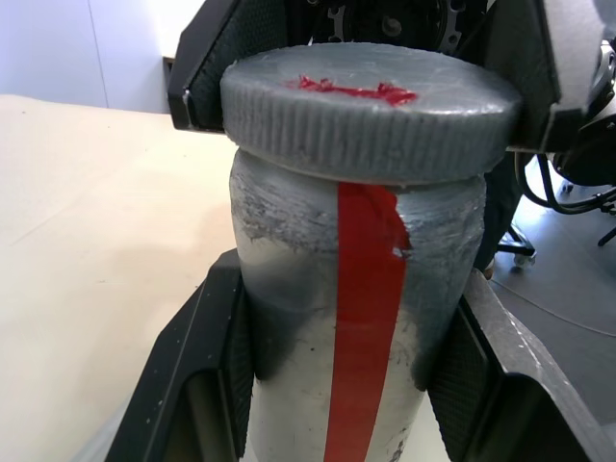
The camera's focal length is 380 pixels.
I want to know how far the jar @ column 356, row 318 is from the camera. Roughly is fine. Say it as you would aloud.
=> six centimetres
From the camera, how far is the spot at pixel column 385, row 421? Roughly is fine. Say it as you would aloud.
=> eight centimetres
